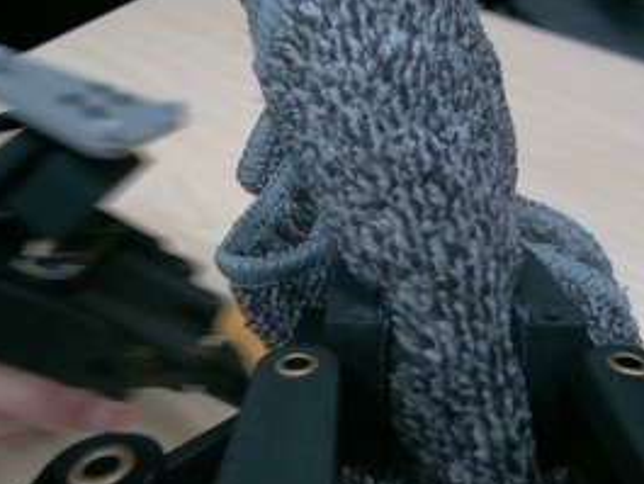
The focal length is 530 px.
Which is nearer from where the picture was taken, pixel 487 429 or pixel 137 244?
pixel 487 429

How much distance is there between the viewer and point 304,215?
0.10 metres

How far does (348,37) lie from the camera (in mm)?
72

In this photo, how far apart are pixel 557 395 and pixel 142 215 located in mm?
334

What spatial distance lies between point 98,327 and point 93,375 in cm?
2.1

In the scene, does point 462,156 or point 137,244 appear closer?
point 462,156

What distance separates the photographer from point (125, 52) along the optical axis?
0.50 m

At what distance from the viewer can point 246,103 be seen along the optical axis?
43.9 centimetres

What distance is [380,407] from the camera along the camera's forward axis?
75mm

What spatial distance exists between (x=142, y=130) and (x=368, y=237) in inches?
4.60

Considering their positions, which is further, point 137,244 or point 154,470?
point 137,244

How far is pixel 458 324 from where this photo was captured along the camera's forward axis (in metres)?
0.07

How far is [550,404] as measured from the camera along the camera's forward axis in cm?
7.3

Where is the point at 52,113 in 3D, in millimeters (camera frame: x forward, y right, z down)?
(164, -78, -38)

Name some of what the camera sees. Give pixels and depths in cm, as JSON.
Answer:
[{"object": "grey knitted cloth", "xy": [407, 161], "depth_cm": 7.3}]

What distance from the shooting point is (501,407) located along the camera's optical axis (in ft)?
0.23

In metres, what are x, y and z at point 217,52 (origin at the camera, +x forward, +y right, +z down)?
(0.491, -0.092, -0.171)

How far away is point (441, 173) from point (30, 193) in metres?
0.15
